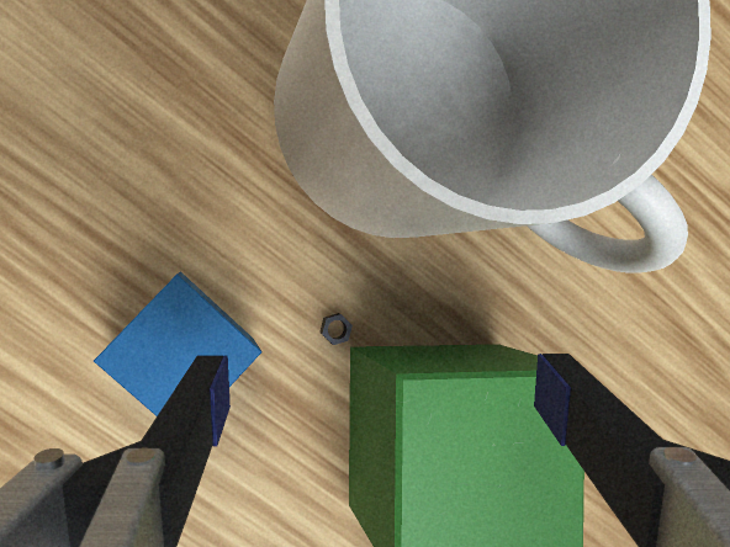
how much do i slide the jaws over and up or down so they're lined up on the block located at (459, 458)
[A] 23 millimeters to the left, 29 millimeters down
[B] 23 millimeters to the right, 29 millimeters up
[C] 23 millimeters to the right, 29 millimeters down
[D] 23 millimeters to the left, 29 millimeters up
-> [C] 23 millimeters to the right, 29 millimeters down
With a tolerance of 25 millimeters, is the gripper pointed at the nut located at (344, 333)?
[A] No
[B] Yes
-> [B] Yes
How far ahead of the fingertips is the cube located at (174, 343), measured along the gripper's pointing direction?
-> 27 millimeters
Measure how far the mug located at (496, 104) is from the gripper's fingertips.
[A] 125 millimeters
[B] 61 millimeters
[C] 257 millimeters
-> [A] 125 millimeters
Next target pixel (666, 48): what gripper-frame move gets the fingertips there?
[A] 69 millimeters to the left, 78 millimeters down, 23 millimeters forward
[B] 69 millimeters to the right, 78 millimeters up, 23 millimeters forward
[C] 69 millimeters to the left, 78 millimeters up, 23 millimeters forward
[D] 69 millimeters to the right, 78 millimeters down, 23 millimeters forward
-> [B] 69 millimeters to the right, 78 millimeters up, 23 millimeters forward
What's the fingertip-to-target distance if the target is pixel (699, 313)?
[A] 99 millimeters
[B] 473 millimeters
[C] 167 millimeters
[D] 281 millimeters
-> [C] 167 millimeters
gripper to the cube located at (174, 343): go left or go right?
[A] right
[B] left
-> [B] left
